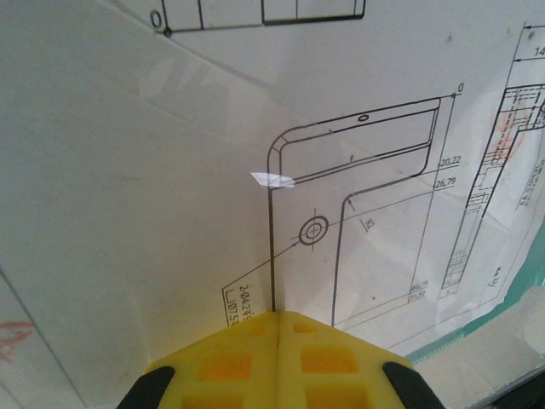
the surface at (384,328) camera distance:
143 mm.
the surface at (143,319) z-depth:
87 mm.
greater camera distance (the surface at (403,150), the surface at (81,203)):
The surface at (403,150).
sensor-to-surface at (274,260) distance:
96 mm.
